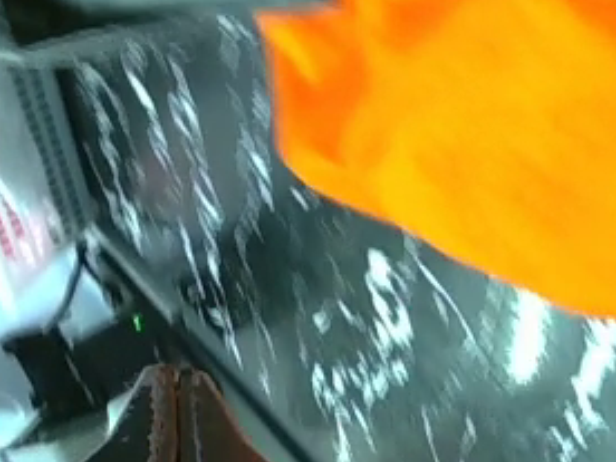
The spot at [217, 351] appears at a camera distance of 61.4 cm.
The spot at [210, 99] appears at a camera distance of 42.9 cm.
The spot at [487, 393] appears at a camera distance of 34.1 cm.
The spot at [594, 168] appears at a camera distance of 20.2 cm.
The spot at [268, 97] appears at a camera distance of 37.8 cm.
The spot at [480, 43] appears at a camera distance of 22.0 cm.
